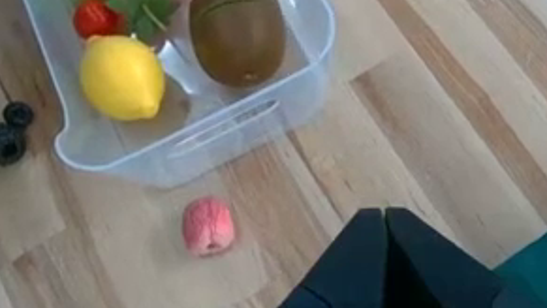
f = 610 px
How far into the scene is the lemon at (125, 77), counting from the camera in centimeters?
34.4 cm

Camera distance of the point at (474, 12) in centimeters?
36.4 cm

Please determine how far apart the point at (164, 119) and the lemon at (125, 77) are. I need it in centimeters.
3.8 cm

From the camera, how far is the kiwi at (235, 27) in centimeters?
33.4 cm

depth of the point at (260, 173)
I need it in centimeters.
35.3 cm

Report the depth value at the point at (406, 181). I need it in centimeters.
34.0 cm

The kiwi at (235, 27) is how far from the point at (156, 190) in centimeters?
10.4 cm

